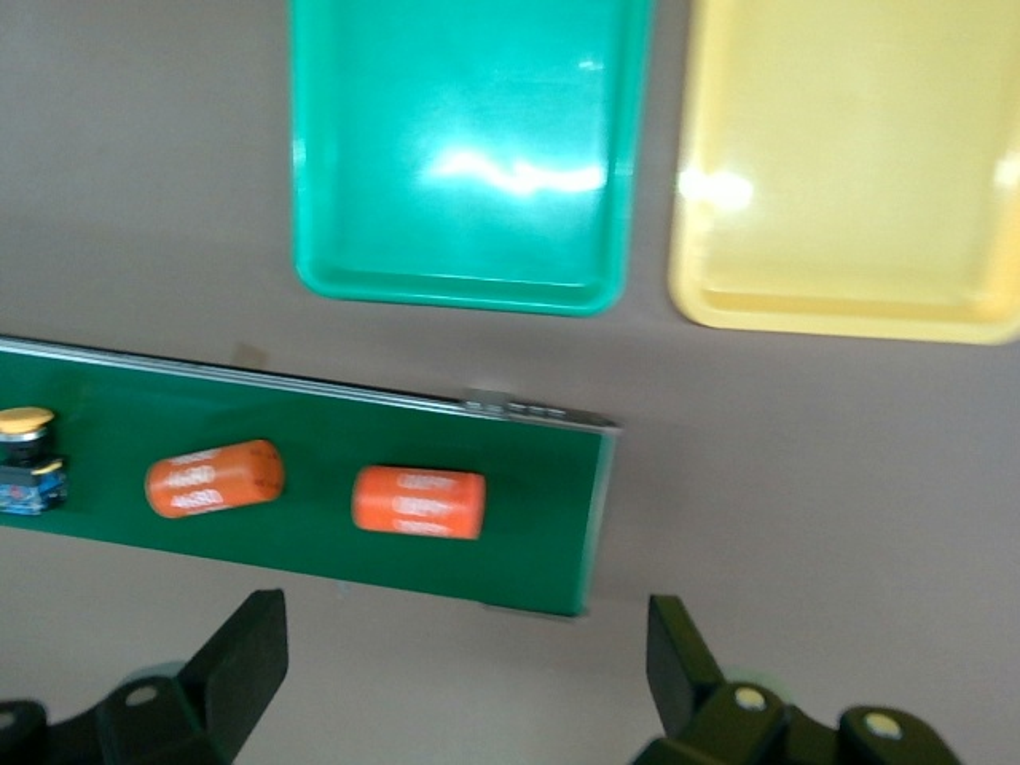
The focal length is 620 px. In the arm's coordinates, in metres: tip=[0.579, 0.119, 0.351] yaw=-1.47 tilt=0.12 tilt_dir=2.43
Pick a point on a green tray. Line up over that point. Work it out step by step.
Green tray: pixel (466, 128)
Where the gripper would land: (533, 373)
Error right in the picture ≈ -0.051 m
Error up in the picture ≈ 0.190 m
Picture right, in the arm's axes = (cos(yaw), sin(yaw)) = (cos(-1.47), sin(-1.47)) = (0.101, -0.995)
Picture up, in the arm's axes = (-sin(yaw), cos(yaw)) = (0.995, 0.101)
Move = error right * picture right + error up * picture up = -0.051 * (0.101, -0.995) + 0.190 * (0.995, 0.101) = (0.184, 0.070) m
Goal = tip + move = (0.579, 0.119) + (0.184, 0.070) = (0.763, 0.189) m
Length of the move = sqrt(0.184^2 + 0.070^2) = 0.197 m
Lined up before the move (within 0.02 m)? 0.197 >= 0.02, so no
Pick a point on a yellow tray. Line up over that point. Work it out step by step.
Yellow tray: pixel (848, 184)
Where the gripper would land: (533, 373)
Error right in the picture ≈ 0.235 m
Error up in the picture ≈ 0.145 m
Picture right, in the arm's axes = (cos(yaw), sin(yaw)) = (cos(-1.47), sin(-1.47)) = (0.101, -0.995)
Picture up, in the arm's axes = (-sin(yaw), cos(yaw)) = (0.995, 0.101)
Move = error right * picture right + error up * picture up = 0.235 * (0.101, -0.995) + 0.145 * (0.995, 0.101) = (0.168, -0.219) m
Goal = tip + move = (0.579, 0.119) + (0.168, -0.219) = (0.747, -0.100) m
Length of the move = sqrt(0.168^2 + (-0.219)^2) = 0.276 m
Lined up before the move (within 0.02 m)? 0.276 >= 0.02, so no
